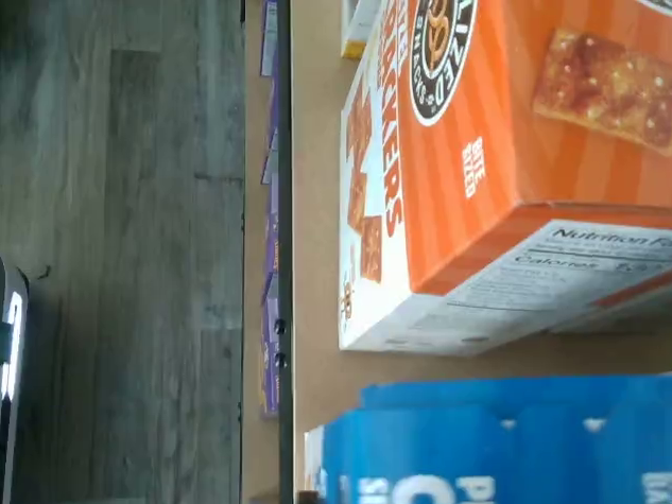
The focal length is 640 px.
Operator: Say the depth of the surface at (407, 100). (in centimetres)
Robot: 21.9
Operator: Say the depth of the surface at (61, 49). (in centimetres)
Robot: 115.4
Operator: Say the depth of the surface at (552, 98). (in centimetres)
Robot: 14.2
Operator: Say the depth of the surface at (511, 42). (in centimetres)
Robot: 14.6
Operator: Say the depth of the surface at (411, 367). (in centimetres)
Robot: 33.4
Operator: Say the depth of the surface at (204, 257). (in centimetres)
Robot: 108.2
